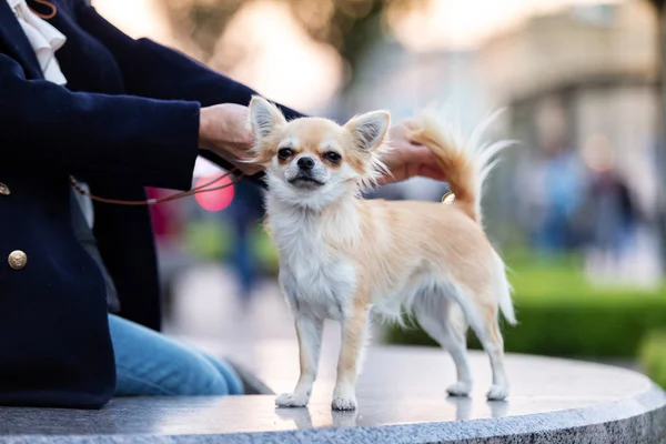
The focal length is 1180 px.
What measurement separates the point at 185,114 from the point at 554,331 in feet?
26.4

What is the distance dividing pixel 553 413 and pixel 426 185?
865 inches

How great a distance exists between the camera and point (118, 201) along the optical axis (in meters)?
3.60

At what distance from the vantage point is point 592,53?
39500 mm

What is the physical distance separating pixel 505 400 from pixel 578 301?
7642mm

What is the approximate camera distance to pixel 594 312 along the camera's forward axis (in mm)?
10695

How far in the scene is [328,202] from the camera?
303 centimetres

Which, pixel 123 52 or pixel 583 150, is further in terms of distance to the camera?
pixel 583 150

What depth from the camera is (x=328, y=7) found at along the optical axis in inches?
1007

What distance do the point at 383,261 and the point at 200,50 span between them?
2510 cm

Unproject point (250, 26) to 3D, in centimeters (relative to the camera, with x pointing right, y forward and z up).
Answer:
(-193, 2744, 457)

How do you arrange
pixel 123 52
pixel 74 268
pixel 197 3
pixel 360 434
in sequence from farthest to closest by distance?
pixel 197 3
pixel 123 52
pixel 74 268
pixel 360 434

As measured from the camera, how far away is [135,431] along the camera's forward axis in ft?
8.51

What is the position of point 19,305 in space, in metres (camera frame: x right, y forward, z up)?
(-0.80, 3.01, -0.21)

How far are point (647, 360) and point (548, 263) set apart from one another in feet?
37.2

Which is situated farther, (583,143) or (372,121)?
(583,143)

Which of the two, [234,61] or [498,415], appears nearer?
[498,415]

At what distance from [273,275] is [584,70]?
19.5 meters

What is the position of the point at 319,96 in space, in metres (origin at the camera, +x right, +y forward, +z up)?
(-0.39, 32.91, 3.53)

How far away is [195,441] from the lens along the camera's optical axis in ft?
8.25

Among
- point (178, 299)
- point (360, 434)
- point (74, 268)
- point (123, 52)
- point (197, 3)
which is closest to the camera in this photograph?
point (360, 434)

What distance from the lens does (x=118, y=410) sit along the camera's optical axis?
10.0ft

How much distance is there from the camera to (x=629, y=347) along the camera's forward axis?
10.9 metres
